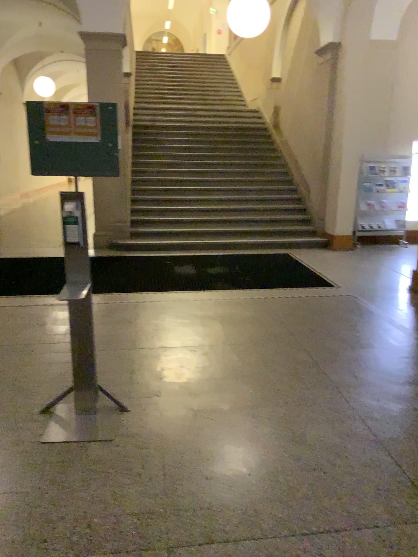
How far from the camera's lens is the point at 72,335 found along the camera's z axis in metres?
2.81

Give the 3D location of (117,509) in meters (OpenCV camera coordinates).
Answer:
(-0.40, 1.05, 2.05)

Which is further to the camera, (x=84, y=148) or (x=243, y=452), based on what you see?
(x=84, y=148)

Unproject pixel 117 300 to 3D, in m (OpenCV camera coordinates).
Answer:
(-0.97, 0.30, 4.93)

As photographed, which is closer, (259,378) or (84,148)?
(84,148)

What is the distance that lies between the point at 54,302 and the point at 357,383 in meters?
3.20

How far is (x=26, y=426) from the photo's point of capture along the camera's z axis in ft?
8.72

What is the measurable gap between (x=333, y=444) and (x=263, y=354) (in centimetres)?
120

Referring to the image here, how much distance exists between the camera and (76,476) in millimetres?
2252

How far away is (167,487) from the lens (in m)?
2.18

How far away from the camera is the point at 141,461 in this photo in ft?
7.77

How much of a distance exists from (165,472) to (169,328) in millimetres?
1962

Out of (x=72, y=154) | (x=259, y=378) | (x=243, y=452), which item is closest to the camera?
(x=243, y=452)

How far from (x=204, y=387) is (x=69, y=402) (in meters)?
0.88

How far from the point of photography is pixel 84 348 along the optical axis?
2781mm

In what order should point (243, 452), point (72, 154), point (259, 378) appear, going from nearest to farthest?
point (243, 452)
point (72, 154)
point (259, 378)

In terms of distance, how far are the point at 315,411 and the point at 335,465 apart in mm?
512

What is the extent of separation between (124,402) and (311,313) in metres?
2.32

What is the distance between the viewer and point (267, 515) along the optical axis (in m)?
2.02

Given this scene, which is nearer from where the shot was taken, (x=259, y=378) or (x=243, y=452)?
(x=243, y=452)

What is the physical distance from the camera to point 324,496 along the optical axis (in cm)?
215

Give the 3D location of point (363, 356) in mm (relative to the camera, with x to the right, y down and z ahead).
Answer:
(1220, 663, 3623)

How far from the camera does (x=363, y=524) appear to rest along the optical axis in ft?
6.51
